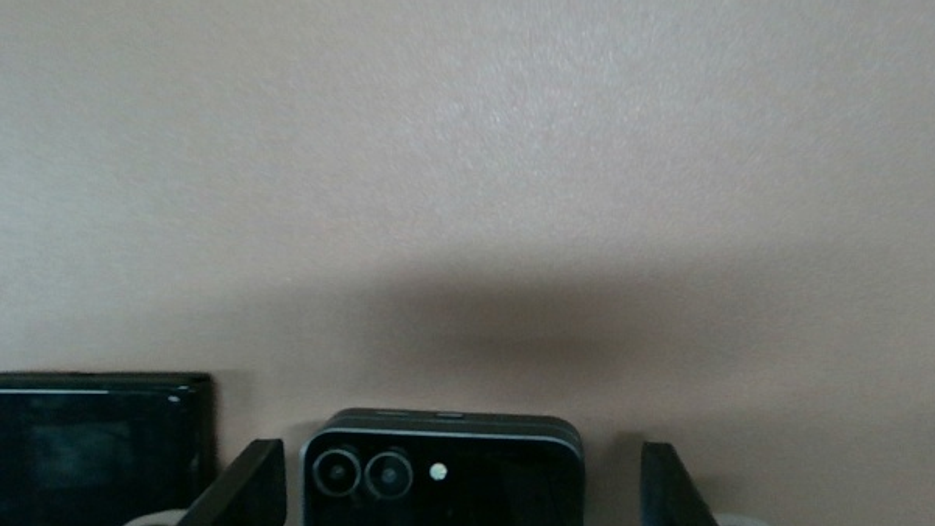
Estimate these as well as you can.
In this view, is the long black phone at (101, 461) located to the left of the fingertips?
Yes
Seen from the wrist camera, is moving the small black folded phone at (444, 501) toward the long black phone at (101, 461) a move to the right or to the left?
Left
